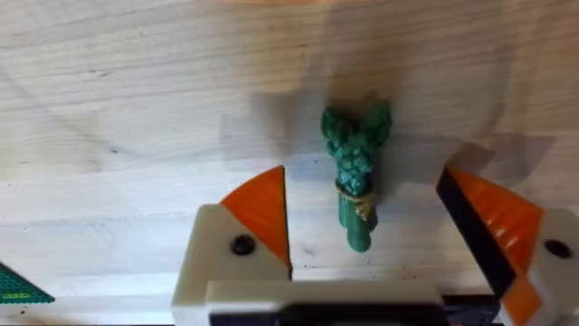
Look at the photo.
From this vantage point, how far off is the spot at pixel (355,89)? Tell me briefly.

16.2 cm.

What distance is the spot at pixel (484,72) from the camera at? Answer in a sentence.

Its depth is about 15.1 cm.

please estimate depth for the pale wood-grain table at pixel (136,108)
Tell me briefly.

17.9 cm or so.

How far is the vegetable at pixel (356,172) from where the picture was taken? Answer in a sentence.

The camera is 16.4 cm from the vegetable at pixel (356,172).

Find the distance between the spot at pixel (35,41) and the camera. Answer in a sentence.

The spot at pixel (35,41) sits about 15.6 cm away.

Which one is deeper in the image, the spot at pixel (530,65) or the spot at pixel (137,311)? Tell me briefly.

The spot at pixel (137,311), by depth.

